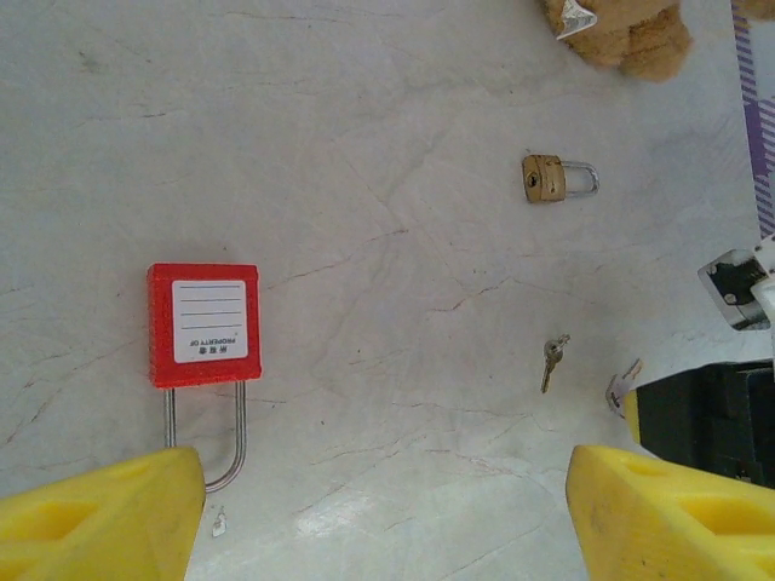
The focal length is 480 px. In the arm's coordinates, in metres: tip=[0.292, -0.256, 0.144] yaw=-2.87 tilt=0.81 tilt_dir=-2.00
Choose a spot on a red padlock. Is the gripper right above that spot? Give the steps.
Red padlock: at (205, 324)
Spot straight below the gripper: (212, 412)
Gap right in the image ~ -0.009 m
Gap up in the image ~ 0.034 m
Image right, in the arm's axes = (cos(yaw), sin(yaw)) = (cos(-2.87), sin(-2.87)) = (-0.963, -0.268)
Image up, in the arm's axes = (-sin(yaw), cos(yaw)) = (0.268, -0.963)
Move = gap right * image right + gap up * image up = -0.009 * (-0.963, -0.268) + 0.034 * (0.268, -0.963) = (0.018, -0.030) m
Goal = tip + move = (0.292, -0.256) + (0.018, -0.030) = (0.310, -0.286) m
Distance to move = sqrt(0.018**2 + (-0.030)**2) = 0.035 m
Lined up (within 0.02 m)? 0.035 >= 0.02, so no
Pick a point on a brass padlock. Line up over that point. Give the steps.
Brass padlock: at (547, 178)
Spot straight below the gripper: (212, 412)
Gap right in the image ~ 0.196 m
Gap up in the image ~ 0.133 m
Image right, in the arm's axes = (cos(yaw), sin(yaw)) = (cos(-2.87), sin(-2.87)) = (-0.963, -0.268)
Image up, in the arm's axes = (-sin(yaw), cos(yaw)) = (0.268, -0.963)
Move = gap right * image right + gap up * image up = 0.196 * (-0.963, -0.268) + 0.133 * (0.268, -0.963) = (-0.153, -0.181) m
Goal = tip + move = (0.292, -0.256) + (-0.153, -0.181) = (0.139, -0.437) m
Distance to move = sqrt((-0.153)**2 + (-0.181)**2) = 0.237 m
Lined up before the move (within 0.02 m)? 0.237 >= 0.02, so no
